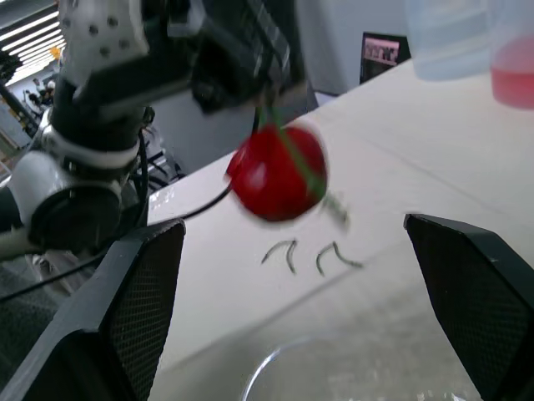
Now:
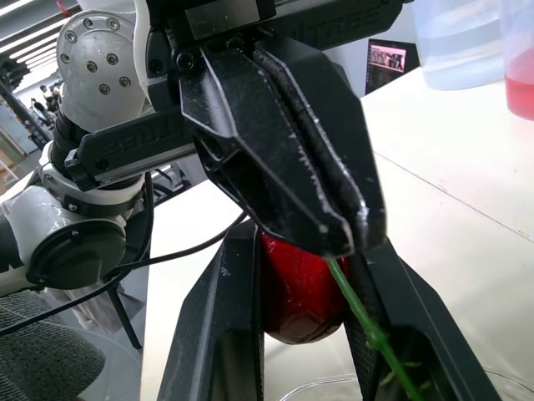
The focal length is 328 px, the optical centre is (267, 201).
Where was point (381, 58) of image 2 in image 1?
[375, 51]
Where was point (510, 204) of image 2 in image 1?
[491, 185]
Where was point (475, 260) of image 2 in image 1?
hidden
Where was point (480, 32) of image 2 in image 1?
[468, 23]
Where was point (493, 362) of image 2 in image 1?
hidden
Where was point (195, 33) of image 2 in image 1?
out of view
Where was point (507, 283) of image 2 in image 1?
hidden
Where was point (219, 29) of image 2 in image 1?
out of view
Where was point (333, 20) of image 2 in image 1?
out of view
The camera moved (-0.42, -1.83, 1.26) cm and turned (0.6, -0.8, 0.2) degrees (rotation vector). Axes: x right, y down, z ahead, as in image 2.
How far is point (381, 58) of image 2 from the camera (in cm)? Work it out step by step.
Match in image 1: (375, 51)
Lens distortion: small
Corrected for the turn = (375, 51) rotated by (-0.6, 0.8, -0.2) degrees = (379, 54)
Shift in y = 54 - 58 = -4 px, too small to triangulate
Depth ≈ 101.6 cm
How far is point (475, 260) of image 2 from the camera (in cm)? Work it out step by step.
Match in image 1: hidden, so can't triangulate
Depth ≈ 30.2 cm
